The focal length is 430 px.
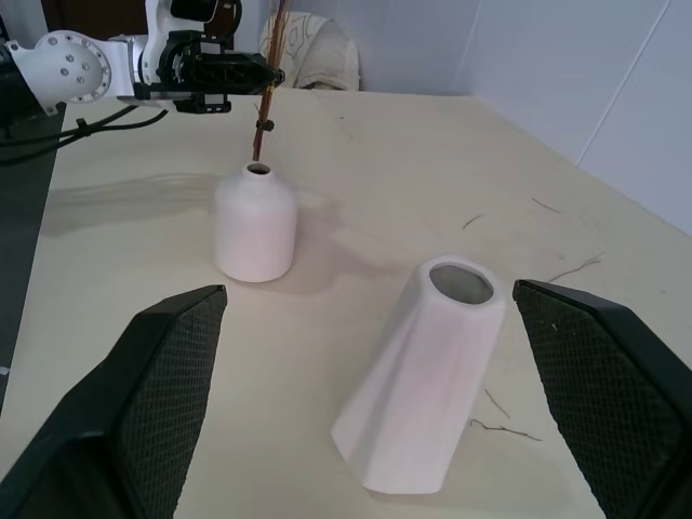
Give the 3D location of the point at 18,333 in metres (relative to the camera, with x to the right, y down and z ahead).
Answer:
(-0.226, 0.054, 0.298)

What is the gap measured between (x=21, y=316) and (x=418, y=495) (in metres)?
0.312

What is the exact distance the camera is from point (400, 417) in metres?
0.234

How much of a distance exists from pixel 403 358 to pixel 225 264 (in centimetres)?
20.5

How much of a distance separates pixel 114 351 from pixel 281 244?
0.970 feet

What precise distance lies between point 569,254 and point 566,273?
4.6 cm

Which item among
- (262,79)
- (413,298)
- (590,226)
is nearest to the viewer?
(413,298)

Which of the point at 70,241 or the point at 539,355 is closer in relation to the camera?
the point at 539,355

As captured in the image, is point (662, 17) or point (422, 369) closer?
point (422, 369)

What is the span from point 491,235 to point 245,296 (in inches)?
12.09

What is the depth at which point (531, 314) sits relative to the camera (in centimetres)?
9.7

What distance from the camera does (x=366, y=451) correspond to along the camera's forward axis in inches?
9.78

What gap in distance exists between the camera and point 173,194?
455 millimetres

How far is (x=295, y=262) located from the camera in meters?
0.405

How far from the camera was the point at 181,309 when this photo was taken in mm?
79

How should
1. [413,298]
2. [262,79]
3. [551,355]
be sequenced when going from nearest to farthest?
[551,355] → [413,298] → [262,79]

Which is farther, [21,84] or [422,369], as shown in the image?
[21,84]

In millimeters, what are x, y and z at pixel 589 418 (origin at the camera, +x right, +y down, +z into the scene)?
(44, 28, 74)

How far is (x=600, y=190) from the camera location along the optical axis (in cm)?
69.0

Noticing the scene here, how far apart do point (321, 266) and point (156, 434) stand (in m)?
0.342

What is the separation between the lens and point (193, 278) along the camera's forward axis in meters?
0.366

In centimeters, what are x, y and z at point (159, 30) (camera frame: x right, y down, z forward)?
(-13.8, -17.4, 32.4)

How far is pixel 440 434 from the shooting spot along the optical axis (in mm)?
232
